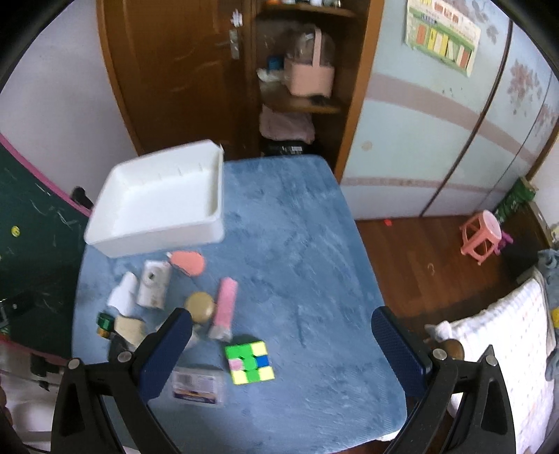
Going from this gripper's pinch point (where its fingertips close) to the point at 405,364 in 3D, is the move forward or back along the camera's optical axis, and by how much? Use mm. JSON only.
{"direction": "back", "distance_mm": 58}

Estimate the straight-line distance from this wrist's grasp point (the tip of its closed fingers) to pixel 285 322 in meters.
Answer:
0.220

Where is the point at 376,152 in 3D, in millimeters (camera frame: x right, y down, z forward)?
(410, -412, 818)

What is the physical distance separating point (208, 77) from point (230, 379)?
136.8 cm

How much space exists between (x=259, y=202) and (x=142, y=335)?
13.95 inches

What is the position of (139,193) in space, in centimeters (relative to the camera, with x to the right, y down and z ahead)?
(-38.2, -14.0, 46.9)

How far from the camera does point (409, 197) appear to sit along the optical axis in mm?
1113

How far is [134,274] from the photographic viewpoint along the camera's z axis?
0.359m

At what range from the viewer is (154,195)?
0.467 m

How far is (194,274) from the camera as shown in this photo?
1.172 ft

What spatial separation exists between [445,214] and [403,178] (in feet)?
2.488

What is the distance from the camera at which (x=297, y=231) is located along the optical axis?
1.380 feet

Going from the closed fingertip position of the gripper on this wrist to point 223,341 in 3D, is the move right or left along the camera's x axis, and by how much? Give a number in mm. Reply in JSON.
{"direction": "left", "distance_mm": 96}

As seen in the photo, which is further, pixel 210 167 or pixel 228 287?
pixel 210 167

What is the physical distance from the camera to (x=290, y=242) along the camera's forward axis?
408 mm

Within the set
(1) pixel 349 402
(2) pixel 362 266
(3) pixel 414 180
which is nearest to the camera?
(1) pixel 349 402

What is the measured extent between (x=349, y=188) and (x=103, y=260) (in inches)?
40.54

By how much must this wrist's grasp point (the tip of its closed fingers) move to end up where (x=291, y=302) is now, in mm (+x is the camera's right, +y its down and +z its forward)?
(13, 56, 220)

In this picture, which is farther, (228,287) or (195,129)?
(195,129)

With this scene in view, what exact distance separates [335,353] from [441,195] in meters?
1.361

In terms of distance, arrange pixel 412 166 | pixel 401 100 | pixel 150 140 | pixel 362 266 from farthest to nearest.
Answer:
pixel 150 140 > pixel 412 166 > pixel 401 100 > pixel 362 266

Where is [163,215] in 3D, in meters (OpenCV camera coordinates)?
(-0.271, -0.070, 0.435)

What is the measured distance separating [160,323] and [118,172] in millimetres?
405

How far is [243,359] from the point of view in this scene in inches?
10.05

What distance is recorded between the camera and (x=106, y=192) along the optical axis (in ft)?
1.245

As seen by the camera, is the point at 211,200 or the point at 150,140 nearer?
the point at 211,200

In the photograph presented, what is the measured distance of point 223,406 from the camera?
0.256 metres
